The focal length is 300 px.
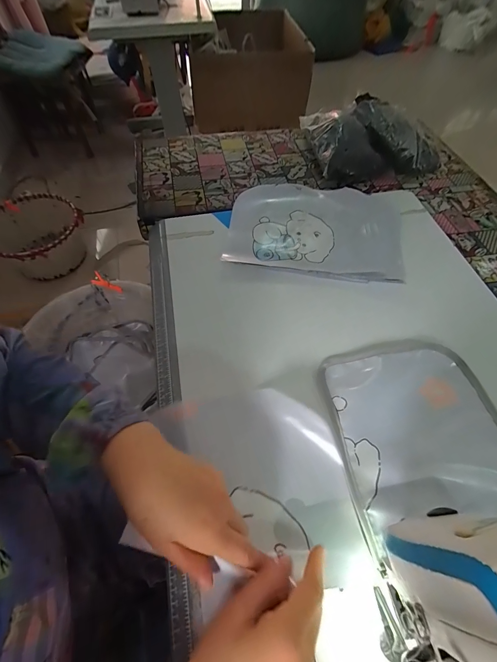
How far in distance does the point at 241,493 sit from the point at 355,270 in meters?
0.360

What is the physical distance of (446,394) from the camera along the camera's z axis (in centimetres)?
38.0

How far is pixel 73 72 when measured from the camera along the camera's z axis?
166.0cm

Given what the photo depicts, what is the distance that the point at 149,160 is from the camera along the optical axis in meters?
0.644

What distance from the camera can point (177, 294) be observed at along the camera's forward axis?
0.467 metres

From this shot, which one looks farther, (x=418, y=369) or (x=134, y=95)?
(x=134, y=95)

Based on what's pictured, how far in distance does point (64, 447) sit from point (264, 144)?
2.402ft

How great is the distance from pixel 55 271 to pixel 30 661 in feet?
5.101

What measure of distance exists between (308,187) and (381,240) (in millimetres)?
182

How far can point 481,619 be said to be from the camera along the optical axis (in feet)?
0.412

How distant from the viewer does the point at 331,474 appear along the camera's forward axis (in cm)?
32.4

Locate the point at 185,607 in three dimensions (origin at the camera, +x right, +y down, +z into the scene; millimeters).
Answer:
(-59, 260, 281)

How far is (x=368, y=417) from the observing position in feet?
1.191

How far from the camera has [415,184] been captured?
0.636 meters

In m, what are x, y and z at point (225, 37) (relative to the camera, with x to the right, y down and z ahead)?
(-0.135, -1.752, 1.789)

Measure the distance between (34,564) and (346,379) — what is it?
366mm

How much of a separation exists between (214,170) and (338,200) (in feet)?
0.884

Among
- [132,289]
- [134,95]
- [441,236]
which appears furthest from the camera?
[134,95]

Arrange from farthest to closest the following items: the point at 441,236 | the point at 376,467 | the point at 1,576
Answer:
the point at 441,236 > the point at 376,467 > the point at 1,576

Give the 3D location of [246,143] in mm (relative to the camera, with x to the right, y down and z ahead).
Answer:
(-5, -435, 696)

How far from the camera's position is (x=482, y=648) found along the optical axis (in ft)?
0.412

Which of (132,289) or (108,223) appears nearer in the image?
(132,289)
